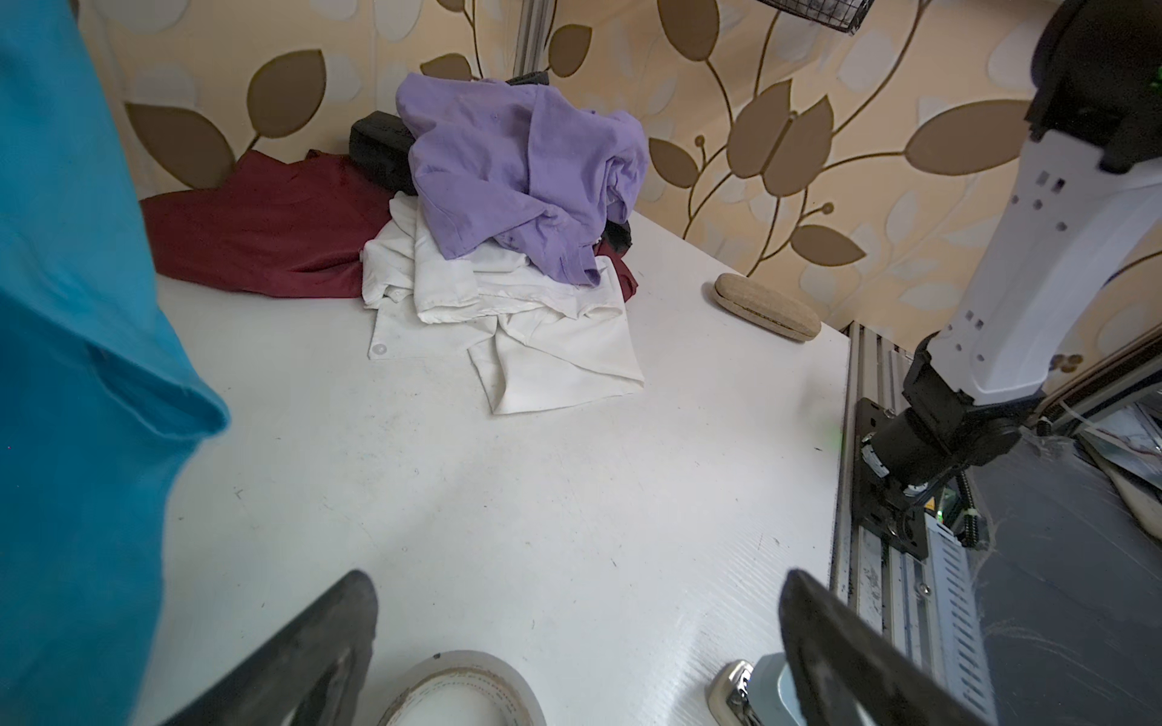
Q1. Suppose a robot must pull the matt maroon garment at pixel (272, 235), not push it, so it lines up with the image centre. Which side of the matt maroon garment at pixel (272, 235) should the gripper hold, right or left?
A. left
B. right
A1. B. right

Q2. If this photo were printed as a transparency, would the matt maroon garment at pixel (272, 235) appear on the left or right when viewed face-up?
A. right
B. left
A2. B. left

